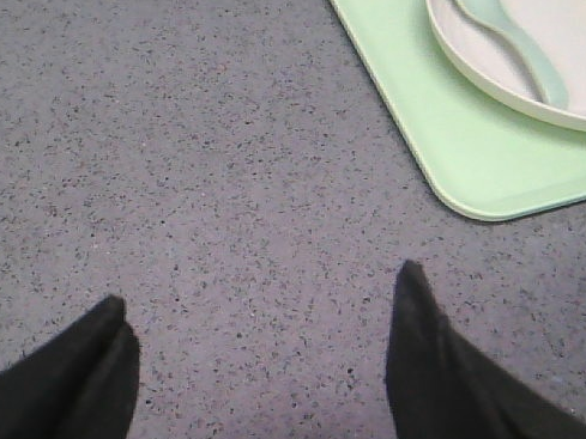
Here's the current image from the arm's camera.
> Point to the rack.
I can't find the rack in this picture.
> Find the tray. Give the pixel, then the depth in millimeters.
(453, 152), 380 millimeters
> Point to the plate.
(488, 75)
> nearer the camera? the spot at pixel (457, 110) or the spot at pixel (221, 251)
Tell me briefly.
The spot at pixel (221, 251), it seems.
